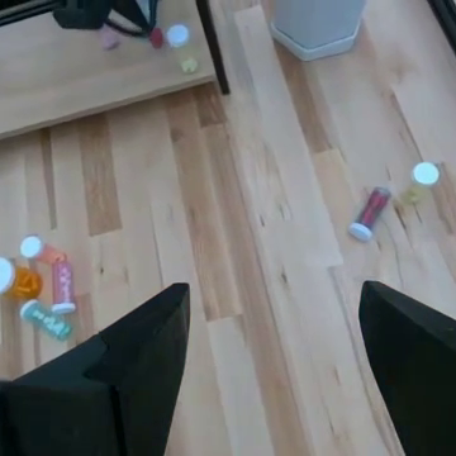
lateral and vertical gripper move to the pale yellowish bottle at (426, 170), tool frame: right by 19.4 cm, down by 3.7 cm
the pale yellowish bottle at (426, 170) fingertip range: 39.1 cm
